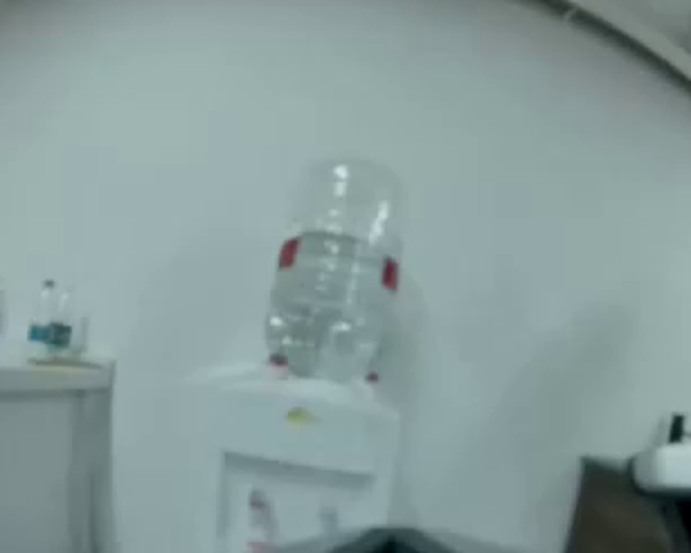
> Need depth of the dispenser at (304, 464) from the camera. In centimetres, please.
45.6 cm
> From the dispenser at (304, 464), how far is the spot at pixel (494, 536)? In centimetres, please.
68.3 cm
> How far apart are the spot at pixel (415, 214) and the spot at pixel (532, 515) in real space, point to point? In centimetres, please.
93.0 cm
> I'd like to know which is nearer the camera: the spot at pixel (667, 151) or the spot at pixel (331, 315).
the spot at pixel (331, 315)
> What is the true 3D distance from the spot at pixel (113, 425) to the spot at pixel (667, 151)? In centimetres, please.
217.1 cm
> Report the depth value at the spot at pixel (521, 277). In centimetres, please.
89.5 cm
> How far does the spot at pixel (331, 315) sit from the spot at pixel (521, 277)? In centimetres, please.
61.4 cm
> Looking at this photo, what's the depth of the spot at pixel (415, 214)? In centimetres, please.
92.3 cm
